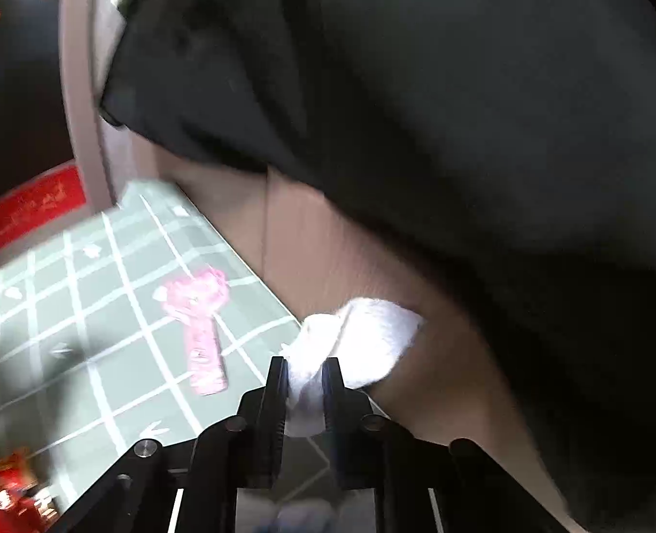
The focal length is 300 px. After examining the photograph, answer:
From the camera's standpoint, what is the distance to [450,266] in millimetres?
108

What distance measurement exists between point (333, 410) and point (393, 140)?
0.261ft

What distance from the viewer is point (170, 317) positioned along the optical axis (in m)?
0.186

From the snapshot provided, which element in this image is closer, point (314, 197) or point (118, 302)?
point (314, 197)

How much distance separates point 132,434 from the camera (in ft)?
0.403

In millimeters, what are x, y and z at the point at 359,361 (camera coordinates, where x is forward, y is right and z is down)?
(137, 16, 45)

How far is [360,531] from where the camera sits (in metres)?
0.109

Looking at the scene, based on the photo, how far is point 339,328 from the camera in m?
0.138

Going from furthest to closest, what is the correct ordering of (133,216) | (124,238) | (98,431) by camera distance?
(133,216) → (124,238) → (98,431)

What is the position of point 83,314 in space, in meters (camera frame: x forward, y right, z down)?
(0.170, -0.187, 0.033)

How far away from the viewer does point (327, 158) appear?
120mm

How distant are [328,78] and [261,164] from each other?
9.6 centimetres

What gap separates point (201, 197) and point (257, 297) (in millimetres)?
130

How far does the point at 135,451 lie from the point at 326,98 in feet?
0.410

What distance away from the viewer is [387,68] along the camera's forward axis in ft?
0.194

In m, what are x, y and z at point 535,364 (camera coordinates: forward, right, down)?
(0.070, 0.063, 0.028)

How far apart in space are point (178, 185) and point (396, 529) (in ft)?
1.193

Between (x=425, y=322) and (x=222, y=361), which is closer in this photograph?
(x=425, y=322)

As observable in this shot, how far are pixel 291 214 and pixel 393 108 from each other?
114 millimetres

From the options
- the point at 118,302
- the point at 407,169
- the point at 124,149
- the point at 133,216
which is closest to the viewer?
the point at 407,169

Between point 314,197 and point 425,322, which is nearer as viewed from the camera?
point 425,322

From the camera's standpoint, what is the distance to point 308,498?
12.1 centimetres

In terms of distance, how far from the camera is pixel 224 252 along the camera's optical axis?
0.241 m
